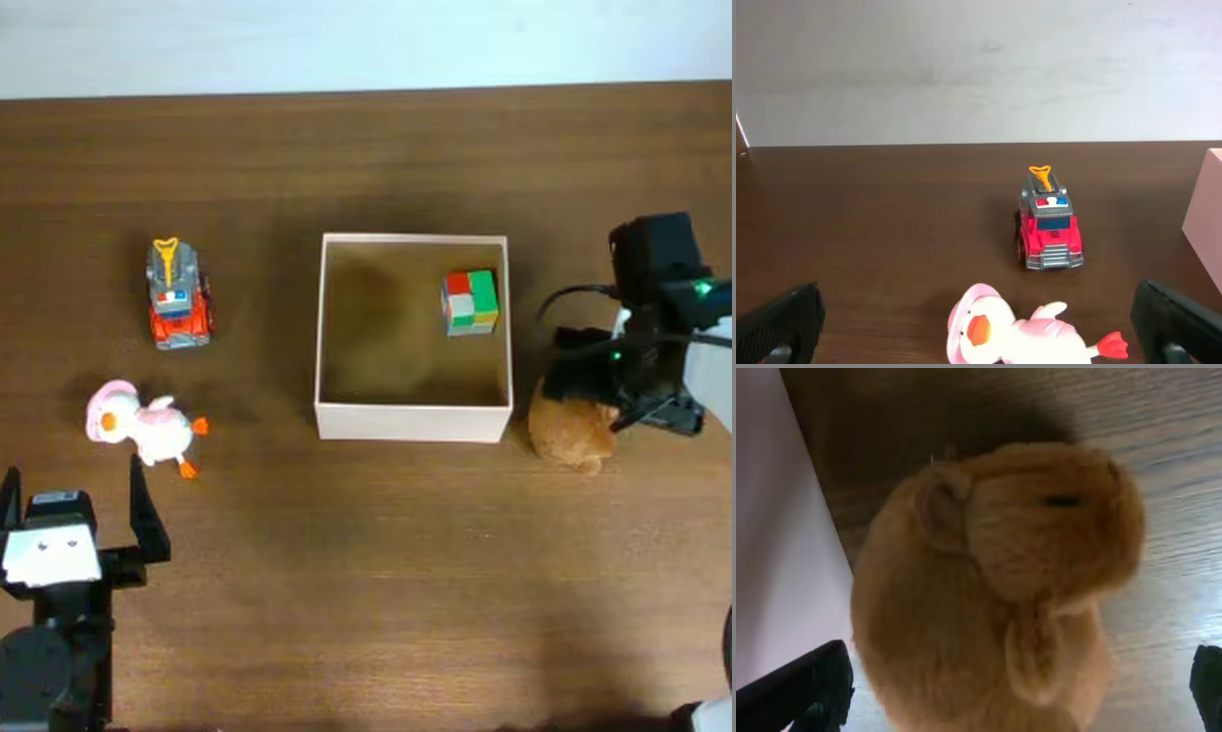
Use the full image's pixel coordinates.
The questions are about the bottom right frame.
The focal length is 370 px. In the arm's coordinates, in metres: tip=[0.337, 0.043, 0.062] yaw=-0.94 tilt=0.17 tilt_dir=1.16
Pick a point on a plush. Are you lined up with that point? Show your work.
Plush: at (996, 585)
Going straight down, the gripper lands at: (1026, 658)
Error right in the image ≈ -0.008 m
Error up in the image ≈ 0.017 m
Image right, in the arm's axes = (cos(yaw), sin(yaw)) = (cos(-0.94), sin(-0.94)) = (0.590, -0.808)
Image up, in the arm's axes = (-sin(yaw), cos(yaw)) = (0.808, 0.590)
Move = error right * image right + error up * image up = -0.008 * (0.590, -0.808) + 0.017 * (0.808, 0.590) = (0.009, 0.016) m
Target = tip + move = (0.337, 0.043) + (0.009, 0.016) = (0.346, 0.059) m
Length of the move = sqrt(0.009^2 + 0.016^2) = 0.018 m
Lined up (within 0.02 m)? 0.018 < 0.02, so yes
